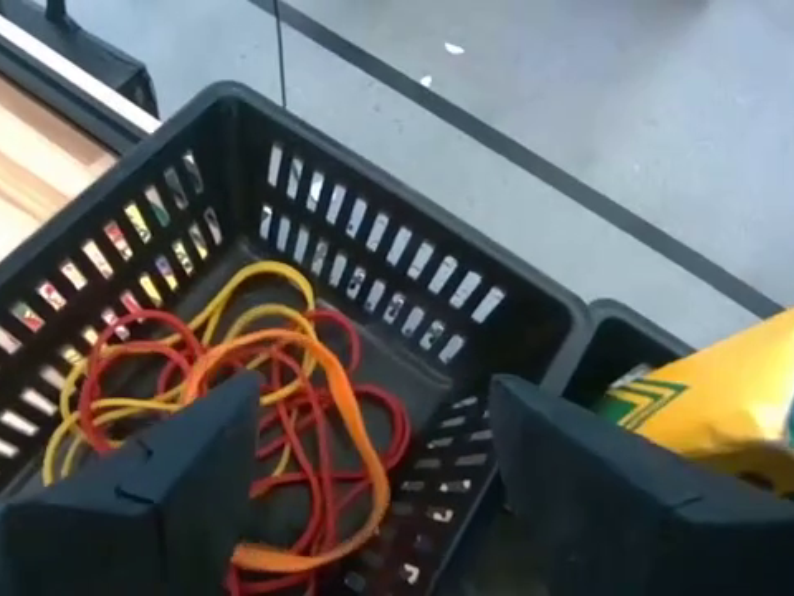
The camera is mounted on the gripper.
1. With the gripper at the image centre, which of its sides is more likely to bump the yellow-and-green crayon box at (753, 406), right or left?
right
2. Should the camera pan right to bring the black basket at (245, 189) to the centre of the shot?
no
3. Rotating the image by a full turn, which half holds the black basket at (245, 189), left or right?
left
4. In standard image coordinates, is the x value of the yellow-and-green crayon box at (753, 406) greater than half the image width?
yes
